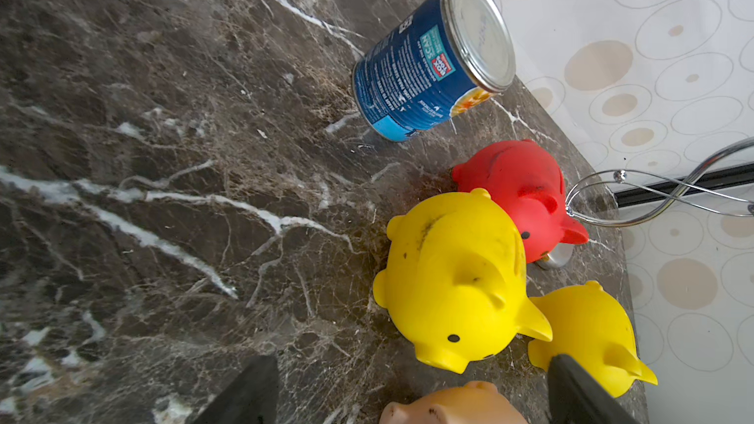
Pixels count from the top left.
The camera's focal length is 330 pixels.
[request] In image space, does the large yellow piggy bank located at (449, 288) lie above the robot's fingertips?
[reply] yes
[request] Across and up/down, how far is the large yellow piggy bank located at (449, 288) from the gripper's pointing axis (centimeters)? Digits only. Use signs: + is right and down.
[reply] [2.3, 5.4]
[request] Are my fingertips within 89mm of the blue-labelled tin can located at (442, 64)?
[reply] no
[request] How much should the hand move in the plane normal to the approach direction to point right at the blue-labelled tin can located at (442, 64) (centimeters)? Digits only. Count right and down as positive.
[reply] [2.2, -5.5]
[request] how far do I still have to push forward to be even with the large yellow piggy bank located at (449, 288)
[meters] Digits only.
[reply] 0.090
